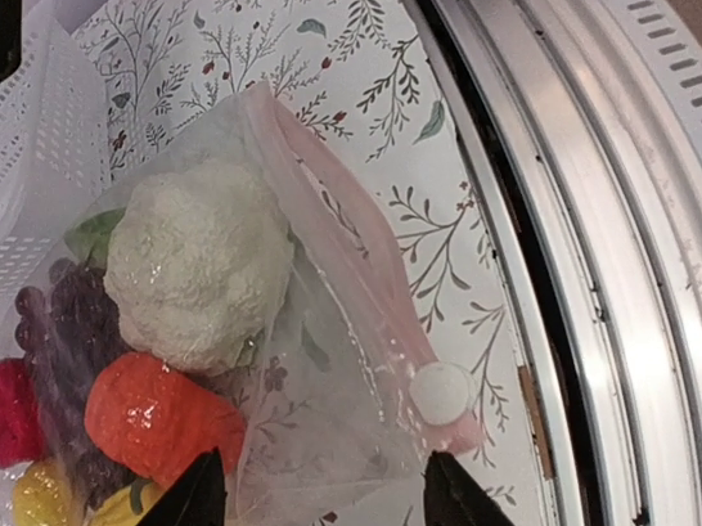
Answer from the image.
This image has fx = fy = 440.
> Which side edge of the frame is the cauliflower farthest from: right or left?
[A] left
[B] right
[B] right
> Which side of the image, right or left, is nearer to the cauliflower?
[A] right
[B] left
[B] left
